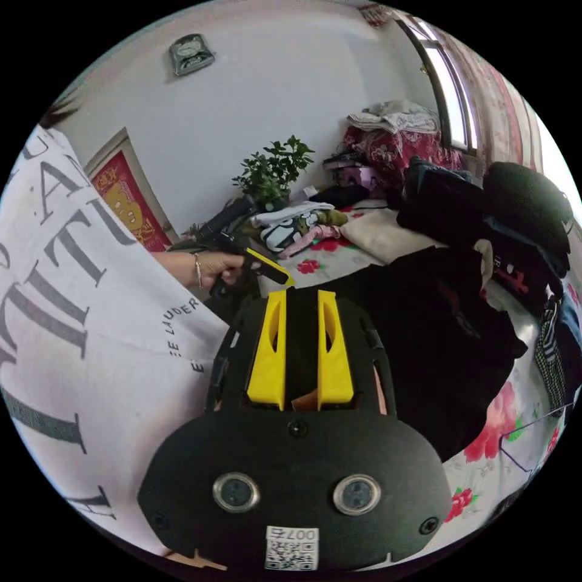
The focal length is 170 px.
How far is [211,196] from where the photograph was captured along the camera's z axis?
1071mm

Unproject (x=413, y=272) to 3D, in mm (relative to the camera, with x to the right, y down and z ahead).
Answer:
(347, -70, 414)

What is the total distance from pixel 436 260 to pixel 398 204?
1.853 ft

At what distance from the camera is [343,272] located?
549 mm

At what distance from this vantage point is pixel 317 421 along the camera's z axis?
0.05 metres

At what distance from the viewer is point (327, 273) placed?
568 mm

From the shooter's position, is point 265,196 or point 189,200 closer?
point 265,196

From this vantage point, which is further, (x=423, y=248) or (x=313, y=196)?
(x=313, y=196)

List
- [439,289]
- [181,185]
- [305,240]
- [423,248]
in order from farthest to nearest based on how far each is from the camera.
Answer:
[181,185] > [305,240] > [423,248] > [439,289]

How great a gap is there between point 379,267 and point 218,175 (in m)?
1.24

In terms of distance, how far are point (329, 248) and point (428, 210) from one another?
44.1 cm

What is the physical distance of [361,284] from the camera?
0.47 metres

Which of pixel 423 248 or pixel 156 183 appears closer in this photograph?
pixel 423 248

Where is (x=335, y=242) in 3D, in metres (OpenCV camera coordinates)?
(0.184, -0.232, 0.688)

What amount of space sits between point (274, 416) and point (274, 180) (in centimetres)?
86.8

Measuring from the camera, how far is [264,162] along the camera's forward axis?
0.75 meters

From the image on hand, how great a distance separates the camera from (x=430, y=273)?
38.5 cm

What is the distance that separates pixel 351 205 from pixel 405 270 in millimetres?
727

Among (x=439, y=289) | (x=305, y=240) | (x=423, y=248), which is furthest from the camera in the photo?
(x=305, y=240)

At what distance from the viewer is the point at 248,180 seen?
0.86 meters

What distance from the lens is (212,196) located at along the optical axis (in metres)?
1.07

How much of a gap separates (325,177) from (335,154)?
226 millimetres

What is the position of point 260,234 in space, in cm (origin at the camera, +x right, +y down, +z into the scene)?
(-12.4, -24.6, 64.3)
